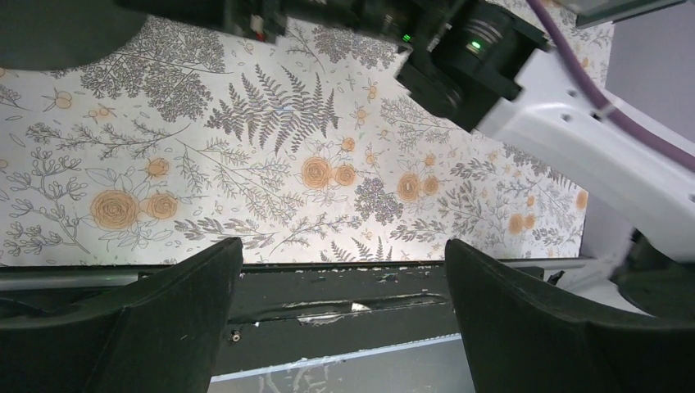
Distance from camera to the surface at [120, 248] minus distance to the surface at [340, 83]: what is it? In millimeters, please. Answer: -95
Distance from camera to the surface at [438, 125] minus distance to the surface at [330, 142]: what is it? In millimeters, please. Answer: 83
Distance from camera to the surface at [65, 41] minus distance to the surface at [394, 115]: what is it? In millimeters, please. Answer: -177
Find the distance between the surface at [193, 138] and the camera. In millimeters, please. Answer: 365
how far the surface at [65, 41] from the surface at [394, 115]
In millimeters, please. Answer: 359
